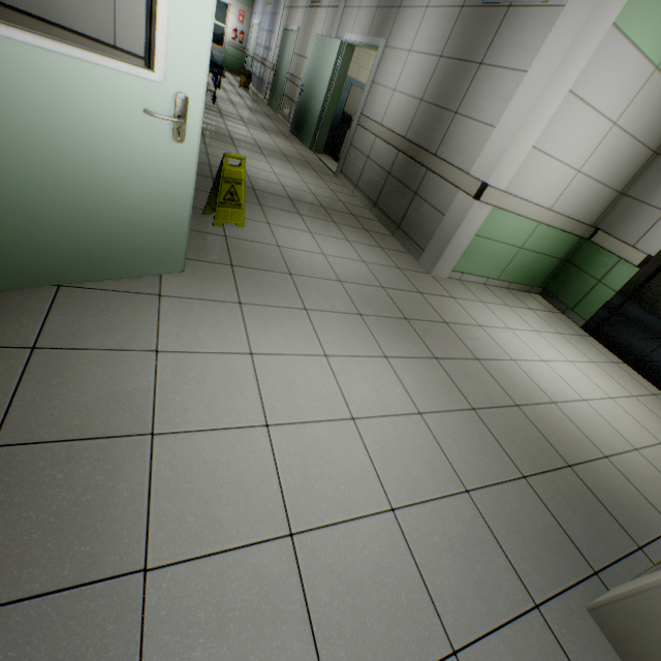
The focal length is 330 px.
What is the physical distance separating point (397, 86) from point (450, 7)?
1.06m

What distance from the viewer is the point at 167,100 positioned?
1.61m

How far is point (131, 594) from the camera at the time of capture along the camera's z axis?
101 centimetres

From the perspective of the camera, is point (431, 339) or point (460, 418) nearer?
point (460, 418)

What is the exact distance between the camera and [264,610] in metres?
1.09

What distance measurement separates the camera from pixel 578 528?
1.84m

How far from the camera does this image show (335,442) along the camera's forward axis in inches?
67.0

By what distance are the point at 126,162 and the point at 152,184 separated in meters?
0.16

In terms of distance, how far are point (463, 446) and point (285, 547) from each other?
1.24 meters

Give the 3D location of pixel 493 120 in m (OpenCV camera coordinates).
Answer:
(1.71, -2.21, 3.48)

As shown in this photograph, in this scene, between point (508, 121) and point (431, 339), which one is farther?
point (508, 121)

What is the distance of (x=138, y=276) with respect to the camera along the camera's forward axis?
2098 millimetres

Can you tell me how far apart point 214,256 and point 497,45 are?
3.70m

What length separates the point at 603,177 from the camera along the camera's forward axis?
4.02 meters

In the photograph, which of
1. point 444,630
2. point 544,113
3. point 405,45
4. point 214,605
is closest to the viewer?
point 214,605

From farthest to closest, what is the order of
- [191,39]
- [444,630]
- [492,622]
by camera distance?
[191,39], [492,622], [444,630]

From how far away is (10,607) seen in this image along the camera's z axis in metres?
0.91

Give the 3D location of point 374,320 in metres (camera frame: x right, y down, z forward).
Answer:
(0.37, -0.08, 2.79)

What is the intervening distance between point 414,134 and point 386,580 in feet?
16.5

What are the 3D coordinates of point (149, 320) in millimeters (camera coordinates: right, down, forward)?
(-1036, -56, 1889)

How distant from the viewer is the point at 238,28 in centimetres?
1488

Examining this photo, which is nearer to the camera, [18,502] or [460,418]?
[18,502]

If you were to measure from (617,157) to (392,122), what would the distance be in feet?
9.52
